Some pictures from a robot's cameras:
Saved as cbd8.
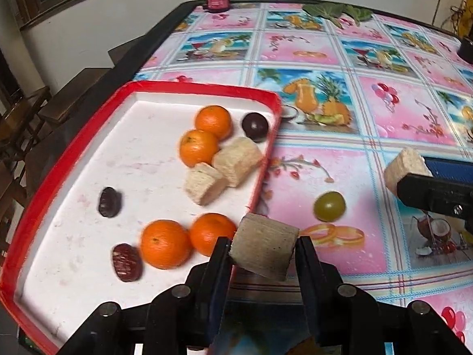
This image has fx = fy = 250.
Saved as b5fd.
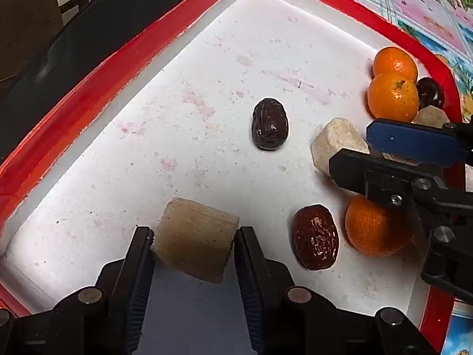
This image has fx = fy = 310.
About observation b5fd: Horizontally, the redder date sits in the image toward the right.
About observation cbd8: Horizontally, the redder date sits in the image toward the left.
